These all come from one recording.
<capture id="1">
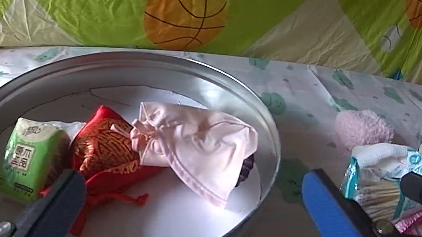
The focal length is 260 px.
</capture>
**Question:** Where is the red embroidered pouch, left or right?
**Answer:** left

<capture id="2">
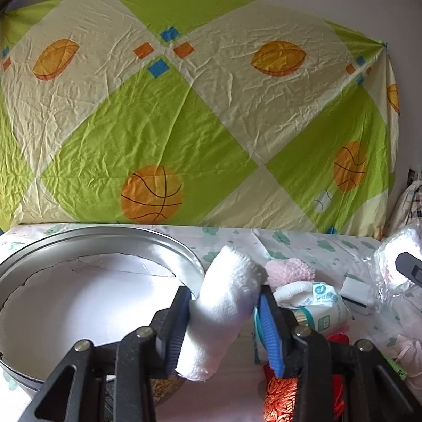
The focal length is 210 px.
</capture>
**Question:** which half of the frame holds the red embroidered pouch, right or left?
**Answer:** right

